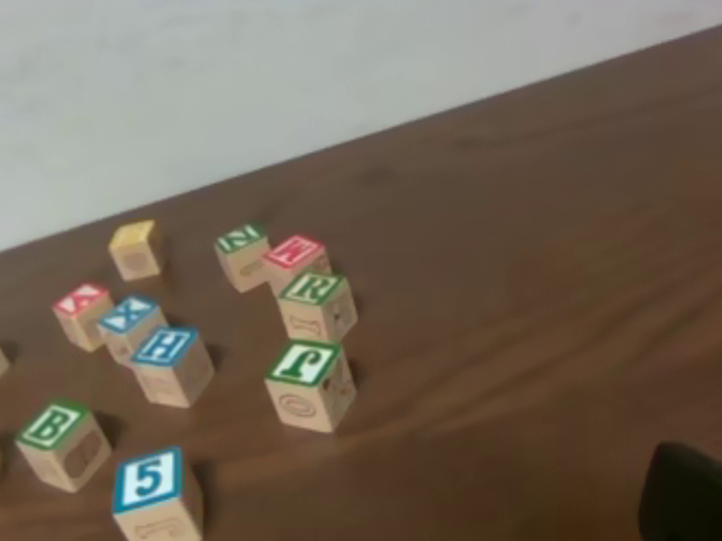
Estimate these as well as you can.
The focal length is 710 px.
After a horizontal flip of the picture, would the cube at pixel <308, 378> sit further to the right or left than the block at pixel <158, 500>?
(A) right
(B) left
(B) left
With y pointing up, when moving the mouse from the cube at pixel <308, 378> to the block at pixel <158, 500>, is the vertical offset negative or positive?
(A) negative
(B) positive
(A) negative
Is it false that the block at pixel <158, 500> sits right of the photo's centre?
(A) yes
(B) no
(A) yes
